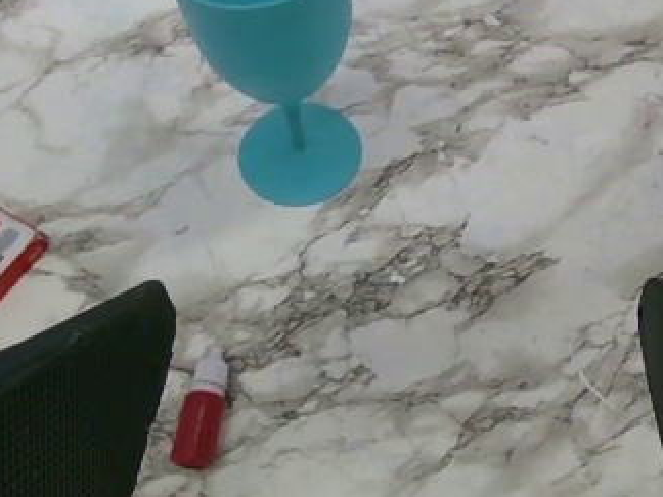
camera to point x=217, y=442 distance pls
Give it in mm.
~416 mm
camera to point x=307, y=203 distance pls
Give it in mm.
~475 mm
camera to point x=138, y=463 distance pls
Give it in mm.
~139 mm
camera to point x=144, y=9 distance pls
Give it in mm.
~560 mm
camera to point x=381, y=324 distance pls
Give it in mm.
~437 mm
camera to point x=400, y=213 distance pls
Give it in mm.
~468 mm
